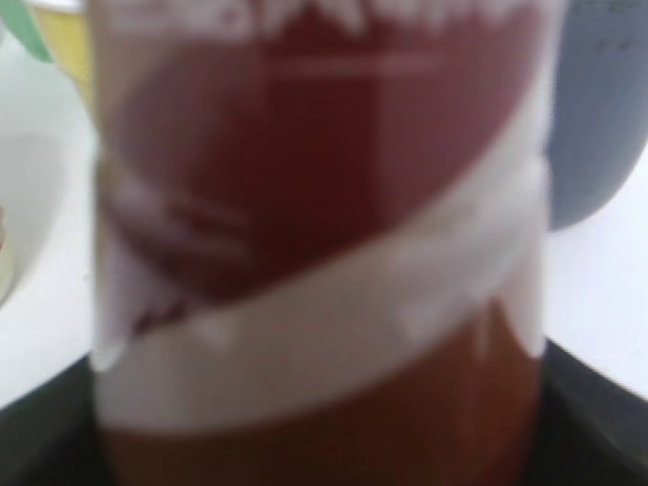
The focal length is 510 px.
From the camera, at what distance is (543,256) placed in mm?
171

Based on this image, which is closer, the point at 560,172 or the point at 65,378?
the point at 65,378

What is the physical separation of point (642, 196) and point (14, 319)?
0.214 metres

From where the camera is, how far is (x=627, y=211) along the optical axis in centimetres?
18.5

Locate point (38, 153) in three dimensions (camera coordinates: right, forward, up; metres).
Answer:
(-0.113, 0.206, 0.036)

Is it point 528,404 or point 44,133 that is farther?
point 44,133

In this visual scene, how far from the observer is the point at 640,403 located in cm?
7.6

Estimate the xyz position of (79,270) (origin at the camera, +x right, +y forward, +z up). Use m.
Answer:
(-0.077, 0.165, -0.009)

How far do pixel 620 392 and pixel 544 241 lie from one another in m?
0.102

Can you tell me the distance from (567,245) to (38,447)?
0.530 feet

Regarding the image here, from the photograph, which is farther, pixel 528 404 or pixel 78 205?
pixel 78 205

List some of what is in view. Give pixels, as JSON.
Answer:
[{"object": "bottle", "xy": [315, 235]}]

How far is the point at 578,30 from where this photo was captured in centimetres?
12.2

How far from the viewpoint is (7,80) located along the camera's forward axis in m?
0.246

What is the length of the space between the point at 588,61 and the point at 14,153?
0.672 ft

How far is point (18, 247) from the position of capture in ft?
0.566

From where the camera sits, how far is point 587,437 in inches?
2.75

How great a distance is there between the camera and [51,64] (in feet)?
0.837
